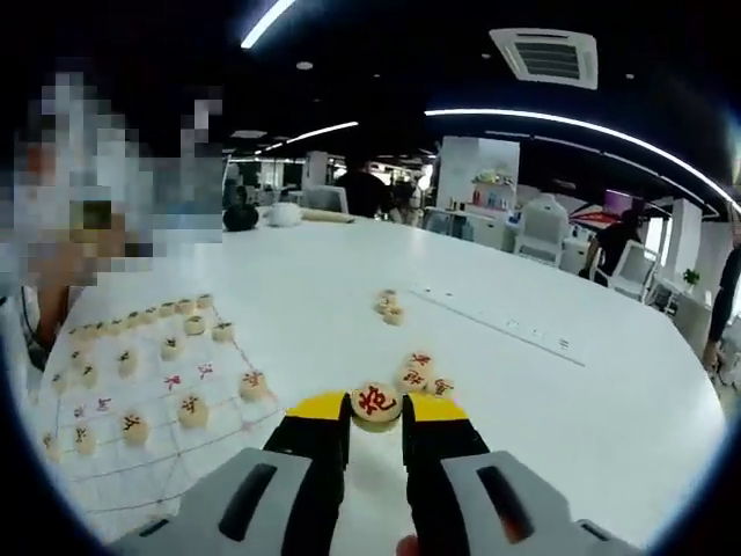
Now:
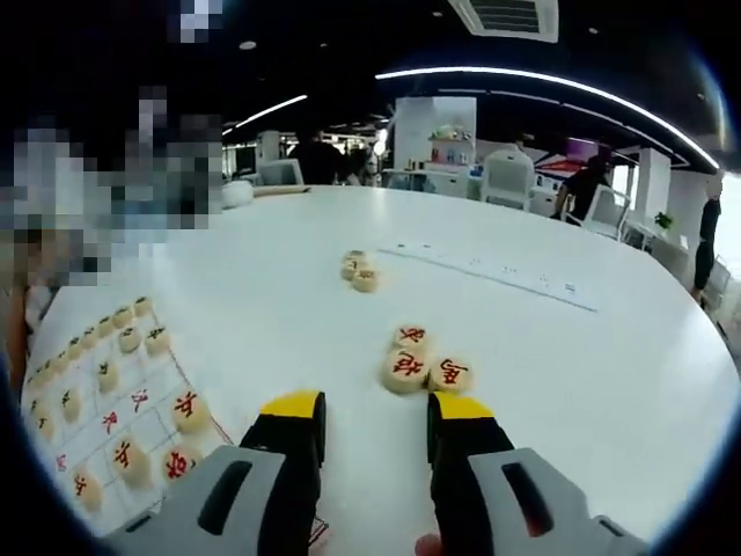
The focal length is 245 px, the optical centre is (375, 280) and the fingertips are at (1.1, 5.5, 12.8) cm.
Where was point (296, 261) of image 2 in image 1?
[339, 289]
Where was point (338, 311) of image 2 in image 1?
[369, 336]
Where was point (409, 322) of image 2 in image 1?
[421, 351]
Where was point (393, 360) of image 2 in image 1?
[403, 376]
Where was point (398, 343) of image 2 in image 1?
[409, 364]
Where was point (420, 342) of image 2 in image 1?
[425, 365]
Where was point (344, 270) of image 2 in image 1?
[377, 305]
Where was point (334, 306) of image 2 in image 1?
[366, 332]
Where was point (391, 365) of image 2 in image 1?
[402, 377]
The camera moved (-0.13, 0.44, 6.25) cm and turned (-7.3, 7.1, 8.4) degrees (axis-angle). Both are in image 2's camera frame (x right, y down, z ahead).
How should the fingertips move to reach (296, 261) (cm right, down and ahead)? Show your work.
Same point in image 1: (339, 289)
Lens distortion: too large to triangulate
Estimated depth ≈ 29.0 cm
Right of the camera ≈ -9.6 cm
Down from the camera ≈ -2.3 cm
From the fingertips = (right, down, depth) − fingertips = (-9.6, -2.3, 29.0) − (1.1, 5.5, 12.8) = (-10.7, -7.8, 16.2) cm
Between the fingers? no
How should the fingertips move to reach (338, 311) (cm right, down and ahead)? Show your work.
Same point in image 1: (369, 336)
Lens distortion: small
Without the rotation = (369, 336) rotated by (7.3, -7.1, -8.4) degrees = (345, 307)
Disparity in x = 345 − 338 = 7 px, too small to triangulate
Estimated depth ≈ 20.0 cm
Right of the camera = (x − centre x) × depth ÷ focal length = (338 − 375) × 20.0 ÷ 245 = -3.0 cm
Down from the camera = (y − centre y) × depth ÷ focal length = (311 − 280) × 20.0 ÷ 245 = 2.5 cm
From the fingertips = (right, down, depth) − fingertips = (-3.0, 2.5, 20.0) − (1.1, 5.5, 12.8) = (-4.1, -3.0, 7.2) cm
Between the fingers? no
